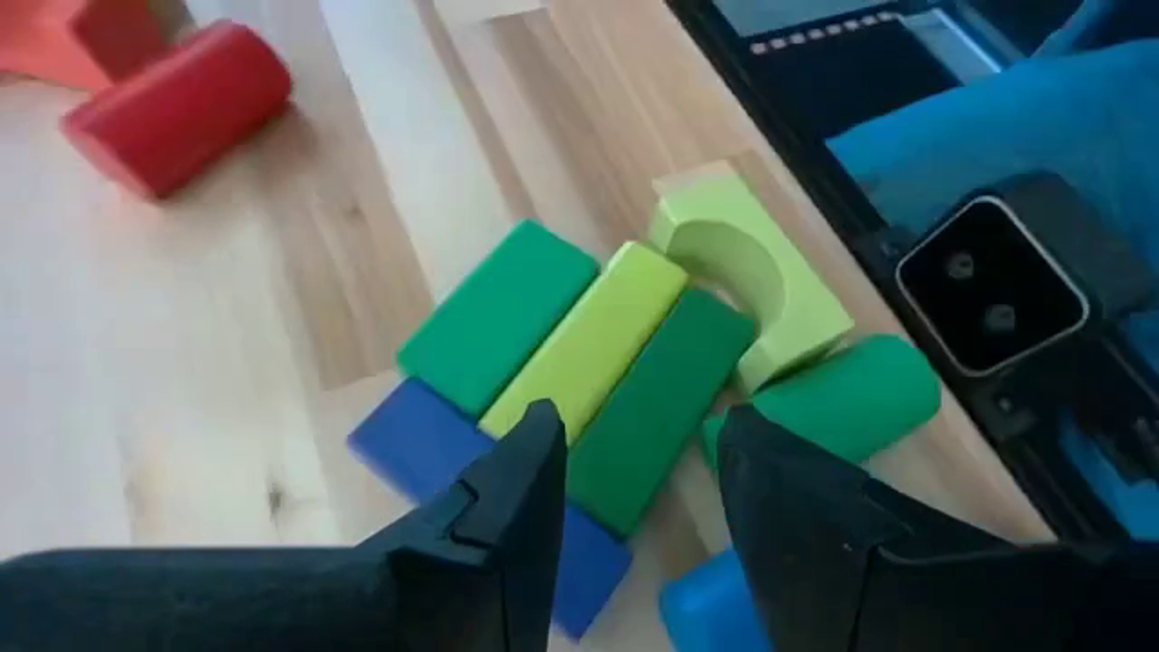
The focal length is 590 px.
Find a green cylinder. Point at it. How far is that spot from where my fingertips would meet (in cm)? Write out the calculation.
Where the fingertips would meet: pixel (639, 434), depth ≈ 11.0 cm
Green cylinder: pixel (842, 399), depth ≈ 15.4 cm
Forward = object depth - fingertip depth = 15.4 - 11.0 = 4.4 cm
Right of the fingertips ≈ 5.8 cm
Down from the fingertips ≈ -0.1 cm
Distance = sqrt(forward^2 + right^2 + down^2) = sqrt(4.4^2 + 5.8^2 + (-0.1)^2) = 7.3 cm
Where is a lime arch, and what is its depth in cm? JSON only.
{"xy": [761, 272], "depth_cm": 17.2}
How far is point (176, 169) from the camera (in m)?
0.181
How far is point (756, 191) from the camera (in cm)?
21.6
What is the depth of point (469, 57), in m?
0.232
